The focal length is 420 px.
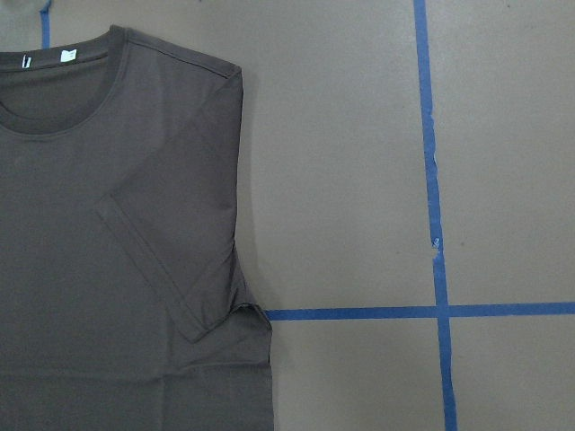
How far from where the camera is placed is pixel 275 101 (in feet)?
1.325

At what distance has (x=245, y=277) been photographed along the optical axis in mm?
395

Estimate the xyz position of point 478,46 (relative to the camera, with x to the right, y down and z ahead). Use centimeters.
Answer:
(17.0, -15.1, 37.1)

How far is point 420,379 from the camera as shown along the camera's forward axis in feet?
1.174

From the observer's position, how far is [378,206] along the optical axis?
37.7cm

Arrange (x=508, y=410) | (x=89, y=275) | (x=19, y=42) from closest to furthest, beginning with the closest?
(x=508, y=410), (x=89, y=275), (x=19, y=42)

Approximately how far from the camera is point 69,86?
0.450 meters

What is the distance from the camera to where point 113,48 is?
44.0 centimetres

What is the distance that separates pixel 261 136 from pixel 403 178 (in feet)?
0.458

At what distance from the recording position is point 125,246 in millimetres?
419

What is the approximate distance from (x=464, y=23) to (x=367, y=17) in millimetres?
88

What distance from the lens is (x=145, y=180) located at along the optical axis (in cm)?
42.2

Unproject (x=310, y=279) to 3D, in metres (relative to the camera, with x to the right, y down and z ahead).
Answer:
(0.020, 0.061, 0.383)

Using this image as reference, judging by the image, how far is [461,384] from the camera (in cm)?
35.1

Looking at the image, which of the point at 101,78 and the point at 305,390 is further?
the point at 101,78

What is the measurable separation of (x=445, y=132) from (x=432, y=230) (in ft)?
0.290

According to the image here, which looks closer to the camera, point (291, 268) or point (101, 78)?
point (291, 268)

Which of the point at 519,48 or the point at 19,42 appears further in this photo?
the point at 19,42

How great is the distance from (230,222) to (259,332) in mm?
107

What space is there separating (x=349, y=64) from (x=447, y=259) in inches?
7.92

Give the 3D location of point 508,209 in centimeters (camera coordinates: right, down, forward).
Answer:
(18.9, -0.4, 35.6)

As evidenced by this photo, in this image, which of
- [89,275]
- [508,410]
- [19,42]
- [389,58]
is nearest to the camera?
[508,410]

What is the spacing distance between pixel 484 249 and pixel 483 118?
11.4 centimetres
